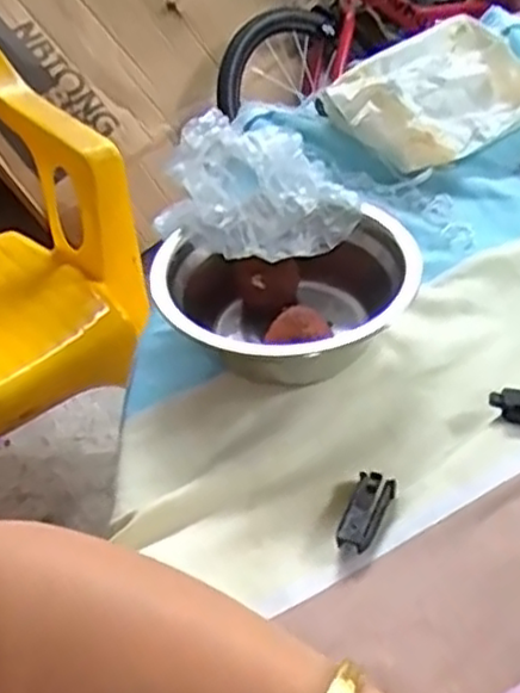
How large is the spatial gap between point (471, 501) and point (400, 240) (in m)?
0.143

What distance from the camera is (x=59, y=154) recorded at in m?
1.153

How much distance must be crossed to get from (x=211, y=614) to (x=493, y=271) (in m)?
0.289

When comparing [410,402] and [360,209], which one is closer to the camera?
[410,402]

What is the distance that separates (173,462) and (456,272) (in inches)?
8.15

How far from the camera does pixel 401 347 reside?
417 millimetres

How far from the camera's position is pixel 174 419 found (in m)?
0.404

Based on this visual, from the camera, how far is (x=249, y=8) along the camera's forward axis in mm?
2142

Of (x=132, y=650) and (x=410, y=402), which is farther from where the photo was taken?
(x=410, y=402)

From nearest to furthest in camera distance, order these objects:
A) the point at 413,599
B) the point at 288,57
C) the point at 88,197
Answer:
1. the point at 413,599
2. the point at 88,197
3. the point at 288,57

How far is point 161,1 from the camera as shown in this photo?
1948 mm

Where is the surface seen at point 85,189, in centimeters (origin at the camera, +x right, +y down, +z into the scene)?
(-24.5, -22.0, 112.9)

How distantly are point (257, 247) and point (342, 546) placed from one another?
0.572ft

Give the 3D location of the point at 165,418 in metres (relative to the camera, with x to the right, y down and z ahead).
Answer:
(-0.049, 0.037, 0.405)

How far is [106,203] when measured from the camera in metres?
1.140

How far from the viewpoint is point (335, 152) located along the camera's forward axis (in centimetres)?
57.6

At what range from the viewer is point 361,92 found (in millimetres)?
547

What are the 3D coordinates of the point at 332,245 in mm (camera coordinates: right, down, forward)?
(41, -57, 444)

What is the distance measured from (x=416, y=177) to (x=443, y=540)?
29.2 centimetres

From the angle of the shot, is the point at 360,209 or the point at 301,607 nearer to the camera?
the point at 301,607

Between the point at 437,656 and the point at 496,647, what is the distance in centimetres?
2.4

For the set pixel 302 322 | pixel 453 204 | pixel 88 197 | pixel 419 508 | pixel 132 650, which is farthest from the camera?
pixel 88 197

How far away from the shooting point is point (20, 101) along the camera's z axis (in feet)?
3.742
